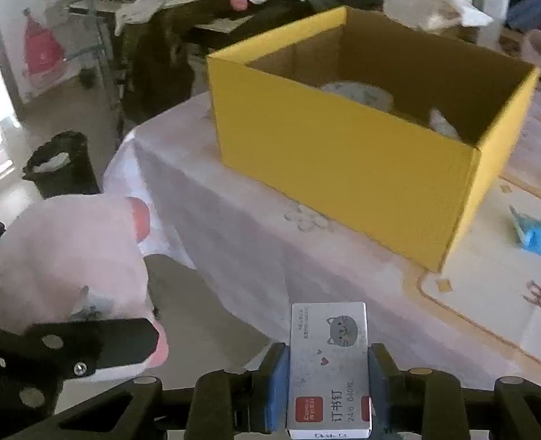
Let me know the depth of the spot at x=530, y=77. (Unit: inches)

About 12.1 inches.

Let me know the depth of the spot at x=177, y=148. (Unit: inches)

About 17.6 inches.

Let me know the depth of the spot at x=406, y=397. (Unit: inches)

About 3.4 inches.

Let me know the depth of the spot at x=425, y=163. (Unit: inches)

About 9.9 inches.

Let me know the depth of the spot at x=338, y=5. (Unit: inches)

About 29.3 inches.

